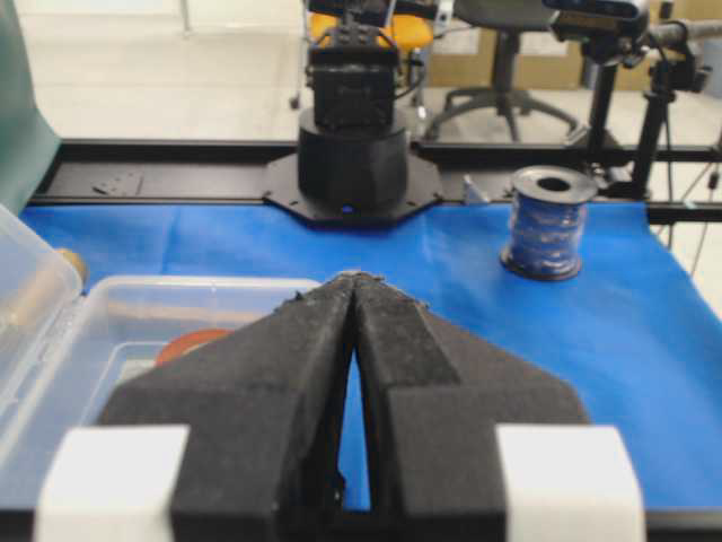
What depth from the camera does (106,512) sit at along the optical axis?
73 mm

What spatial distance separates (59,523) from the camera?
7.3 centimetres

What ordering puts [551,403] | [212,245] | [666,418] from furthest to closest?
[212,245] → [666,418] → [551,403]

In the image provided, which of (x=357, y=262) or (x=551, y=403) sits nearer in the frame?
(x=551, y=403)

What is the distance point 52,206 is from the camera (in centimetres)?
79.8

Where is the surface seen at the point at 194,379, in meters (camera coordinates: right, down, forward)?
(-0.020, 0.015, 0.095)

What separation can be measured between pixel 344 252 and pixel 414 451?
24.62 inches

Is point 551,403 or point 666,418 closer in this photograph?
point 551,403

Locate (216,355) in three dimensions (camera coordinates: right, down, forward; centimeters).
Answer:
(-1.9, 1.3, 10.5)

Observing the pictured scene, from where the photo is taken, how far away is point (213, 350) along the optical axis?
0.11m

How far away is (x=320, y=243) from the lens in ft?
2.37

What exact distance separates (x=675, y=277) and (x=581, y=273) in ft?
0.29

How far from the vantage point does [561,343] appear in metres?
0.58

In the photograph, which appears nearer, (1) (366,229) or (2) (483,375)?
(2) (483,375)

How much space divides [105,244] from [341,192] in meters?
0.24

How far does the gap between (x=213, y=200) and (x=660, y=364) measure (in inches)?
19.21

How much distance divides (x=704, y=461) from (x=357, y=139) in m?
0.42

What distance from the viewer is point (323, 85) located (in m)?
0.71

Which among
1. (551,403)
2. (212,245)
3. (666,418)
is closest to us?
(551,403)

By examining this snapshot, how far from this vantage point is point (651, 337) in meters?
0.59

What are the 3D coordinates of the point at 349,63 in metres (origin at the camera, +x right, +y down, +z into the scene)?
(0.001, -0.198, 0.703)

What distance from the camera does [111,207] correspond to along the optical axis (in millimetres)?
787

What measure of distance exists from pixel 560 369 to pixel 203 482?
512 millimetres
